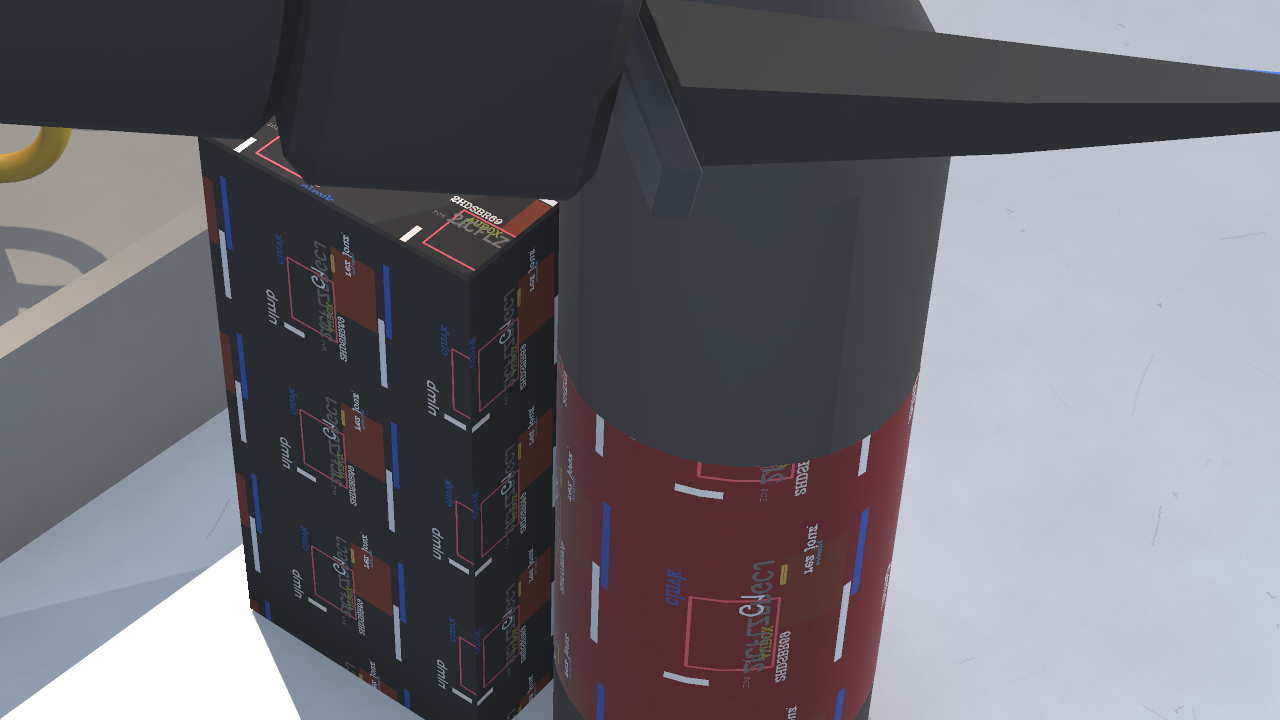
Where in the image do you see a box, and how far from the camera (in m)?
(392, 424), 0.651 m

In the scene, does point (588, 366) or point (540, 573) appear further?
point (540, 573)

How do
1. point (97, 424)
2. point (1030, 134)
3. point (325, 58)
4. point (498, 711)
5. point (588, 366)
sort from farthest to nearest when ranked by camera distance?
point (97, 424) → point (498, 711) → point (588, 366) → point (1030, 134) → point (325, 58)

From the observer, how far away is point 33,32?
0.360 m

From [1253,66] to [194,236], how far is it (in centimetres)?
42.2

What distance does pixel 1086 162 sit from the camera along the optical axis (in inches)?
36.19

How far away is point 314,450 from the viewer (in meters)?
0.682

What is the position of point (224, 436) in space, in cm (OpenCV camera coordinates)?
(-13.1, 2.4, 80.6)

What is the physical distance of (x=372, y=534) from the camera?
2.255 feet

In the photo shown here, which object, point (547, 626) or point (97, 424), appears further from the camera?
point (97, 424)

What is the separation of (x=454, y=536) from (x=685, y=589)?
0.241 ft

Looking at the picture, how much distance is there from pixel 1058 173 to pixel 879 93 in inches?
21.25

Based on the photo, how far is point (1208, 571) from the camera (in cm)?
77.8

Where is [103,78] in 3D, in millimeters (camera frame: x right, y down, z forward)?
(-77, -40, 368)

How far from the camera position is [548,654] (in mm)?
729

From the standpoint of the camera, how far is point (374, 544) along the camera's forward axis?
0.690 m

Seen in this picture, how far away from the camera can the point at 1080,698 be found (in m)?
0.741

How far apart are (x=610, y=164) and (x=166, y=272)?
0.829 ft
